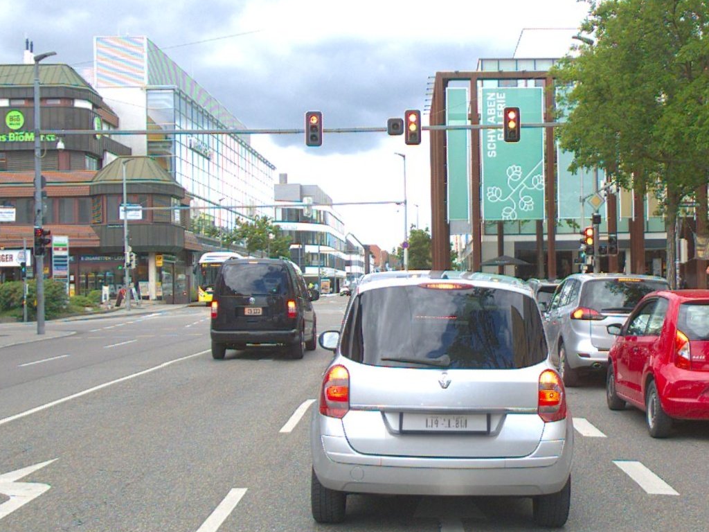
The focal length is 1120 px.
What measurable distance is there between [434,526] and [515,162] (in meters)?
59.1

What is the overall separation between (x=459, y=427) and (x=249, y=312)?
14.4 meters

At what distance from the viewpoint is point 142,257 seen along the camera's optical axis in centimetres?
7465

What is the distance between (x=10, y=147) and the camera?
79.4 metres

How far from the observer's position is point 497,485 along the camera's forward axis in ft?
21.6

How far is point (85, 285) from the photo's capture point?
77523 millimetres

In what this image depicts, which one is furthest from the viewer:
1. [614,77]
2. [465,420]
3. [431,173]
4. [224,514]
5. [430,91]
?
[431,173]

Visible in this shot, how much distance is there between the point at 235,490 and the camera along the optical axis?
8178 mm

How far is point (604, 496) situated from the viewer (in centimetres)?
791

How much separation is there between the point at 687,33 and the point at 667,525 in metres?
18.2

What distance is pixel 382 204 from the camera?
65.5m

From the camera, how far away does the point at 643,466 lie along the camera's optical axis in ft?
30.3

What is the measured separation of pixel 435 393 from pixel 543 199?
194ft

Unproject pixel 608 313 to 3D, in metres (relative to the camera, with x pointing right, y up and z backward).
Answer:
(3.67, -0.65, -15.96)

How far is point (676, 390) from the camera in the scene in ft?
35.6

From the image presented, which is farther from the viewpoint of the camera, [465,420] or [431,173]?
[431,173]

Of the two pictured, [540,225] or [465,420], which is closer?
[465,420]

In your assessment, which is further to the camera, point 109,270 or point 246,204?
point 109,270

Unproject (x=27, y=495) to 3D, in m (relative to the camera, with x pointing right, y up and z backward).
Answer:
(-2.26, -1.52, -7.93)

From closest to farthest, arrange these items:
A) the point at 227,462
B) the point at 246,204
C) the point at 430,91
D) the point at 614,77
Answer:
the point at 227,462 → the point at 614,77 → the point at 246,204 → the point at 430,91

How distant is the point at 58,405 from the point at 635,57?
47.9 ft

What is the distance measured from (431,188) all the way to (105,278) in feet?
77.4

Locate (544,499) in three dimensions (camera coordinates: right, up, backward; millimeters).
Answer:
(1220, -1426, -7083)
